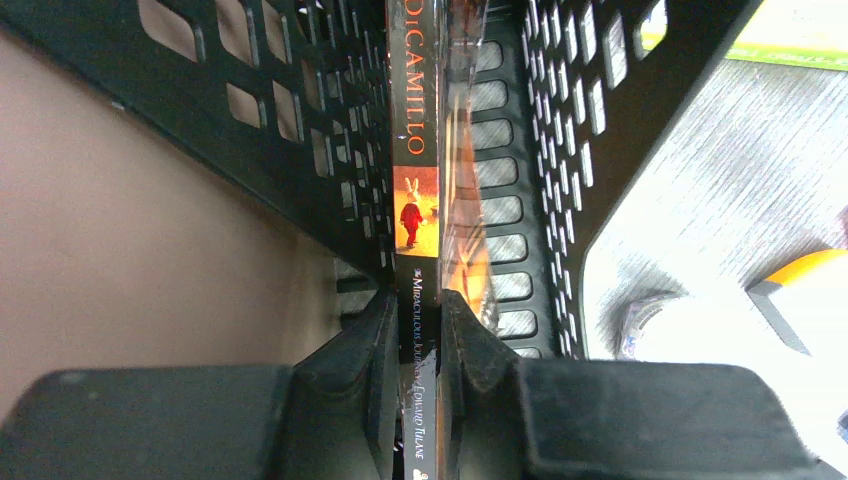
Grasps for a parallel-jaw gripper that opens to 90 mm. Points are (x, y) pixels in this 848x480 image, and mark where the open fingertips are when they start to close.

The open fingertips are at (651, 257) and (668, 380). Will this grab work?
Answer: Yes

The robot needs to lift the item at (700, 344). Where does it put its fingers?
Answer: [[643, 280], [667, 362]]

